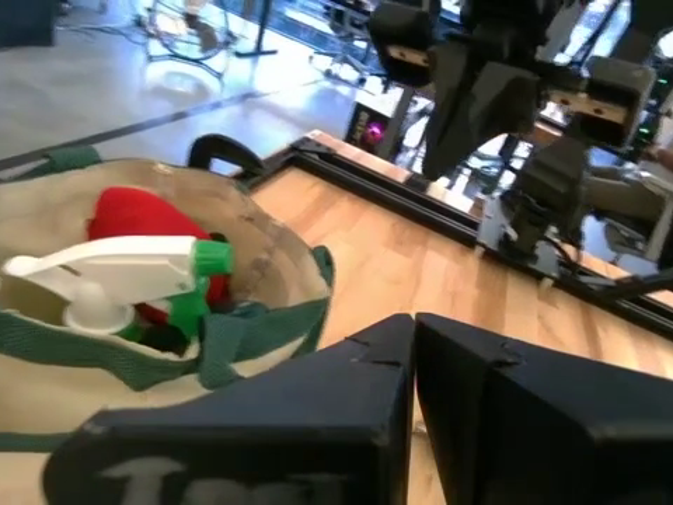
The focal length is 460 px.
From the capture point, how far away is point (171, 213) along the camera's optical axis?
267 mm

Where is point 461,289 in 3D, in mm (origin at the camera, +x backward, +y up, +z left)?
(-560, -47, -158)

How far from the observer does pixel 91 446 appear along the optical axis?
0.117 feet

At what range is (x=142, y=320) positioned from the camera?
22.4cm

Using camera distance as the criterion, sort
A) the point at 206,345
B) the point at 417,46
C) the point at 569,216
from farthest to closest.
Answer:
the point at 569,216, the point at 417,46, the point at 206,345

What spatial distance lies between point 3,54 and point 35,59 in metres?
0.157

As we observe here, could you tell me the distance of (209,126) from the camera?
117.38 inches

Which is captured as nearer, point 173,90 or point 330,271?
point 330,271

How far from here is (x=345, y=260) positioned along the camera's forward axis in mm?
538

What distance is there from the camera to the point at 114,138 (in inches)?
98.29

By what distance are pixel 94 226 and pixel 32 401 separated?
9.7cm

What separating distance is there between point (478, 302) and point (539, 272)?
14.0cm

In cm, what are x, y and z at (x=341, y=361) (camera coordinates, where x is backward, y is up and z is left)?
(-6.6, -1.6, -0.1)

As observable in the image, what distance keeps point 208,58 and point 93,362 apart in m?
4.268

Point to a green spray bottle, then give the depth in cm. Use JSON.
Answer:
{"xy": [118, 274], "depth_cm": 19.9}

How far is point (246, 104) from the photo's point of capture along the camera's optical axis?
351.2 centimetres

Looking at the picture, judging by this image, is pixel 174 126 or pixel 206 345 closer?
pixel 206 345

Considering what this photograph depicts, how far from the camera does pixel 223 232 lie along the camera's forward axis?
11.83 inches
